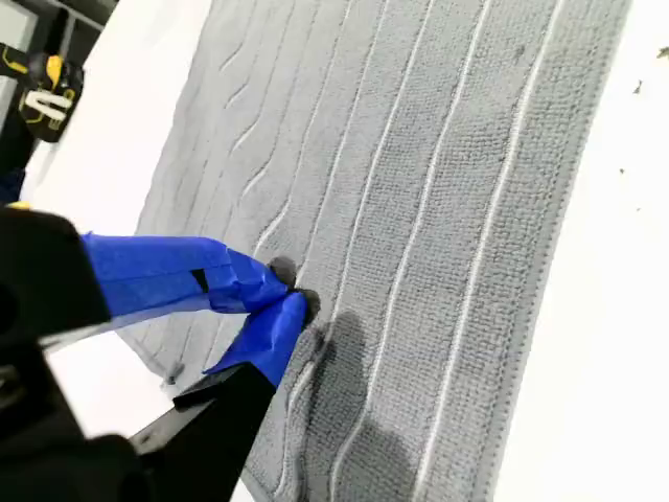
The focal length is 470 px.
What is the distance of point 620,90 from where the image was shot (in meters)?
0.094

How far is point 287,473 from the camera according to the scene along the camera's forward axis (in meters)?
0.132

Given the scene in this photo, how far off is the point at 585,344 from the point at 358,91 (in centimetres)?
9.9

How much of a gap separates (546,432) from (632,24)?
8.2 cm

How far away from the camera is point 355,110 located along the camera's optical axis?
0.147m

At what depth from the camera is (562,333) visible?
9.2 centimetres

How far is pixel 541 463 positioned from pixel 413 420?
0.092 feet

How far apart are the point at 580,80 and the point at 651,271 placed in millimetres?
43

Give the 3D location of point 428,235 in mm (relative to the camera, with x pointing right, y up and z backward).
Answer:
(22, 4, -116)

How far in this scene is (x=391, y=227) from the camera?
125 millimetres

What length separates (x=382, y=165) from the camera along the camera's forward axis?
132mm

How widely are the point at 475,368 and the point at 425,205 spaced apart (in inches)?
1.62

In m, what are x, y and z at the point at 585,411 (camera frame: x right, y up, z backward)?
(0.045, -0.029, -0.086)

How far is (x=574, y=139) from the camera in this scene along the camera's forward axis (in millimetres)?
97

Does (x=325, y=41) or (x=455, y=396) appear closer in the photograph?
(x=455, y=396)

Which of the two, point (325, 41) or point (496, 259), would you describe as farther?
point (325, 41)

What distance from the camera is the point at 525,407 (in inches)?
3.62

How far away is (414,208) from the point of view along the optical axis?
12.0 centimetres

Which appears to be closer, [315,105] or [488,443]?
[488,443]

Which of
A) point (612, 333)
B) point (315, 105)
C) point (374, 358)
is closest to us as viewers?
point (612, 333)

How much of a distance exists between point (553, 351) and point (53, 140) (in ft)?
2.054

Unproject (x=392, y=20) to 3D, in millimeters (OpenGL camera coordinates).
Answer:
(17, 70, -145)

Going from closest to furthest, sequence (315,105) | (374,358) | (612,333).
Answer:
(612,333) < (374,358) < (315,105)
